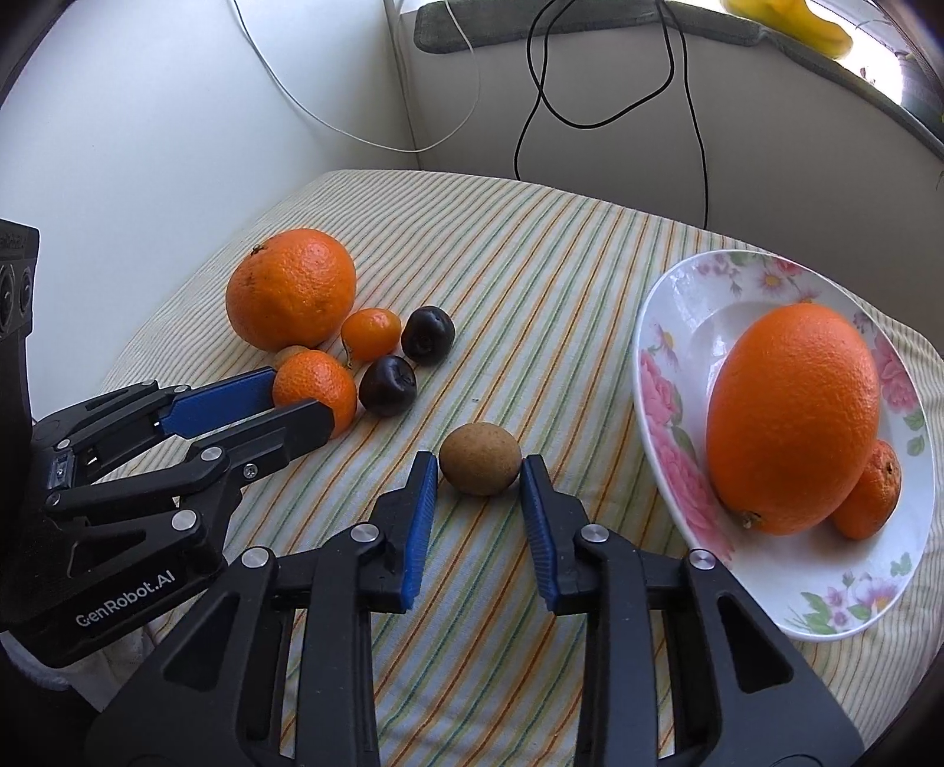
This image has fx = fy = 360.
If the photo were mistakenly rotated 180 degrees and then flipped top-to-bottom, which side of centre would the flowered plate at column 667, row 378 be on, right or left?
left

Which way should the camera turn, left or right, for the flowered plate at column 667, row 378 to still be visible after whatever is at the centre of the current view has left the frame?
right

